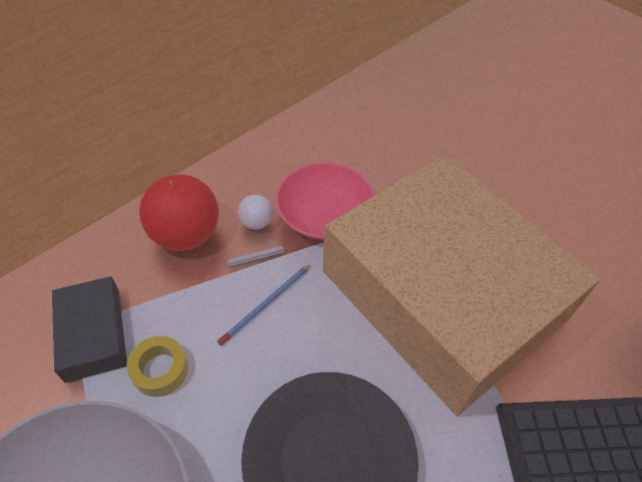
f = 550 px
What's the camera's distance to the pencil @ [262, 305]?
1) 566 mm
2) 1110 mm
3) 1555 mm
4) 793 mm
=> 1
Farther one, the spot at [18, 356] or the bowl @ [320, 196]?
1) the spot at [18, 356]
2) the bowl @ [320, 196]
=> 2
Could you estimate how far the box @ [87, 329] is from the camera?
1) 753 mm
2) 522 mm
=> 2
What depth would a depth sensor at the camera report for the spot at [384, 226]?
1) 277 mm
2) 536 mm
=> 2
